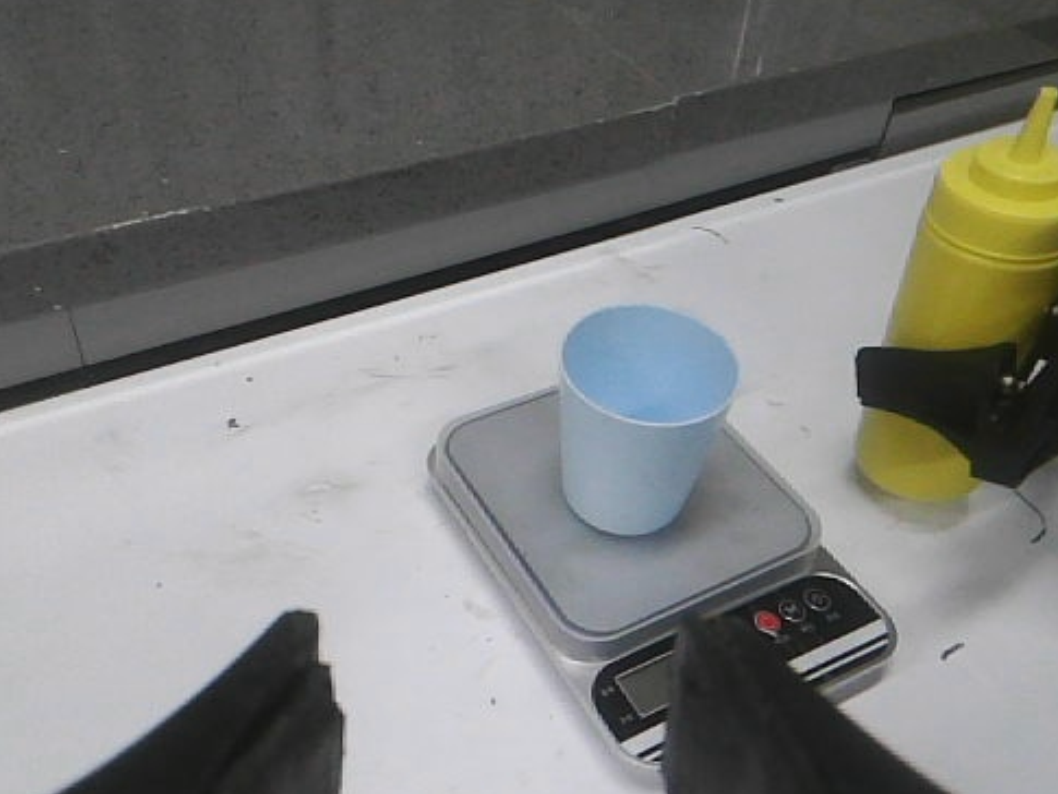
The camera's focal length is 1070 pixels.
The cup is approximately 0.066 m in width.
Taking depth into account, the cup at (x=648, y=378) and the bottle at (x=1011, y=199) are 0.161 m apart.
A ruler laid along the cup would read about 0.099 m.
